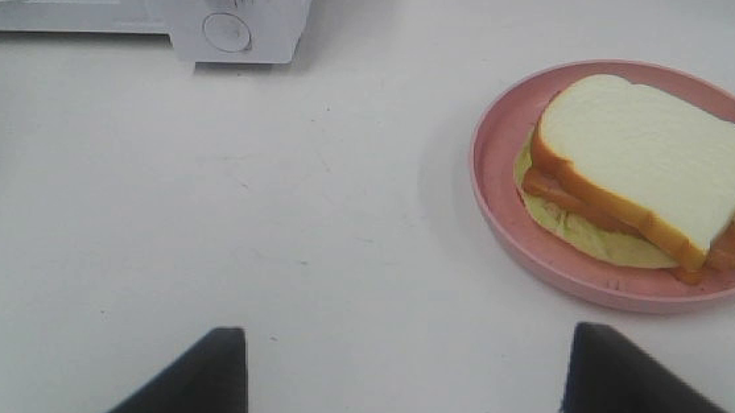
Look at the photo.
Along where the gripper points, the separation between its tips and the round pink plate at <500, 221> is 289 mm.
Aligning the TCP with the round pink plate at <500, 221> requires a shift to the right.
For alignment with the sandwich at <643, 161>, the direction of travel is right.
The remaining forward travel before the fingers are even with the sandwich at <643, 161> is 272 mm.
